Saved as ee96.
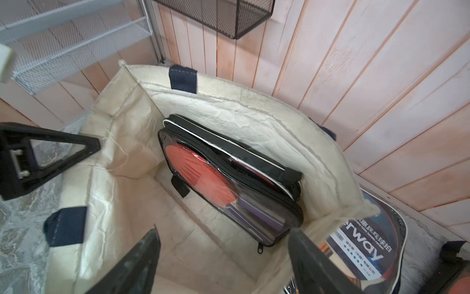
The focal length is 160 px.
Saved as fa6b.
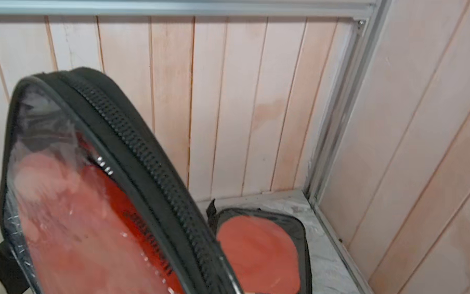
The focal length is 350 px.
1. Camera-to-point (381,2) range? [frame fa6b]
56.8 cm.
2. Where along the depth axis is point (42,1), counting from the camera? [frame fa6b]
43.5 cm from the camera.
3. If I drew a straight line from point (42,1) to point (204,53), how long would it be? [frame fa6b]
~22.8 cm
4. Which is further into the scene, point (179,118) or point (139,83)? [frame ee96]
It would be point (179,118).
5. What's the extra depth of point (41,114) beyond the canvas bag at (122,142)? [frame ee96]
Looks like 20.4 cm.
